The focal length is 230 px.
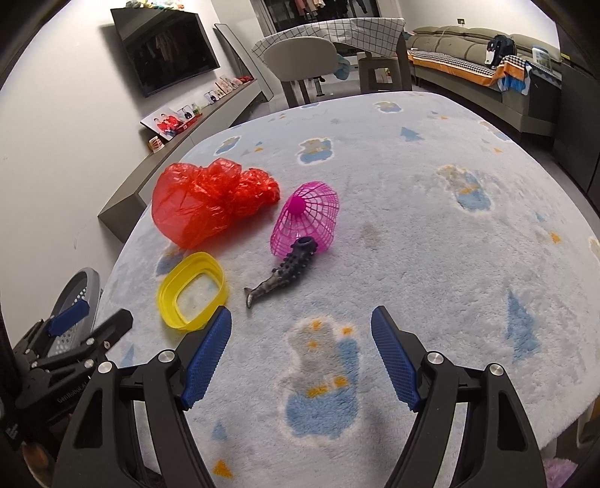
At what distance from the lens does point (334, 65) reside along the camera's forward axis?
2.695 ft

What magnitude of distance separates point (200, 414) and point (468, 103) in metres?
2.339

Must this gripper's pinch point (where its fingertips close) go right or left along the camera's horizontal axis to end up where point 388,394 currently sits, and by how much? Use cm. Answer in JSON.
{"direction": "right", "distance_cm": 5.2}

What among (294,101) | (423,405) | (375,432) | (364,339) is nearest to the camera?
(423,405)

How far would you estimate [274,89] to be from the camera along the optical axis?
2841 millimetres

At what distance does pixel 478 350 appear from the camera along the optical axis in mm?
109

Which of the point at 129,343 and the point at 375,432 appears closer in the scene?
the point at 375,432

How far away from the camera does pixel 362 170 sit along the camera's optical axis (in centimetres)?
25.7

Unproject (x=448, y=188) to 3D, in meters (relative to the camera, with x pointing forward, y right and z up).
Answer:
(0.203, 0.157, 0.073)

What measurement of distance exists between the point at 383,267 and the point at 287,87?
4.526 ft

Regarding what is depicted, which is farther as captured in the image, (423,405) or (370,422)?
(370,422)

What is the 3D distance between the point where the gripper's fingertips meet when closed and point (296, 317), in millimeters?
37

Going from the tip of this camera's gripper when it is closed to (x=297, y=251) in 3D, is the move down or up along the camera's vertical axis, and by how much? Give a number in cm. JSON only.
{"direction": "up", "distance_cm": 4.1}

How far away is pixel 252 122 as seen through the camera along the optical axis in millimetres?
521

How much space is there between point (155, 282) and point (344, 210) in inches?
9.01

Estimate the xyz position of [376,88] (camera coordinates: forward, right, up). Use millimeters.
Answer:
(1273, 544, 1207)

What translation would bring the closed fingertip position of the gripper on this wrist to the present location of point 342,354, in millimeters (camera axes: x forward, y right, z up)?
(10, 26, -27)

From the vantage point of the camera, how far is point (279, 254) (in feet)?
0.658

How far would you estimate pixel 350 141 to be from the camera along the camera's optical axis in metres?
0.312

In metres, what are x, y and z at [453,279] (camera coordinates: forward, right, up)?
(0.146, 0.115, -0.017)

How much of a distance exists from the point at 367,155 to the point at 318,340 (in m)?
0.240

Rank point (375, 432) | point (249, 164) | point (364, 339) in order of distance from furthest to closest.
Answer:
1. point (249, 164)
2. point (364, 339)
3. point (375, 432)

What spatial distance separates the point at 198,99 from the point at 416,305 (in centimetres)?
224.7

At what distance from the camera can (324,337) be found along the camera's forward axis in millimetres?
151

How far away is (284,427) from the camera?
0.117 metres

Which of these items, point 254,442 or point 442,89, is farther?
point 442,89

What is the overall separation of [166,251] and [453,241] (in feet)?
1.053
